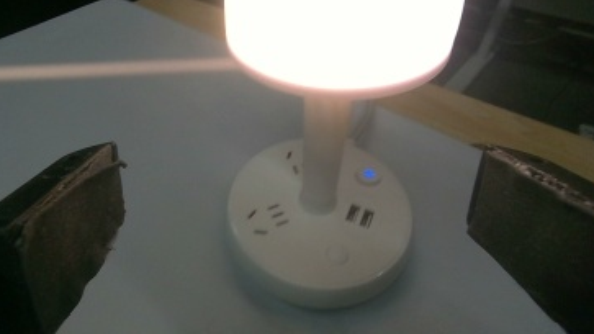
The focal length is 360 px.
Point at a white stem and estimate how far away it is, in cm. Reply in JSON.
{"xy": [326, 110], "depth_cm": 16.2}
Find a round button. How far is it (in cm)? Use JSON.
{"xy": [336, 251], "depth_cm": 19.9}
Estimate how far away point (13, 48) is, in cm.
44.2
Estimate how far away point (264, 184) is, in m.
0.236
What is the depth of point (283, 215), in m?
0.218
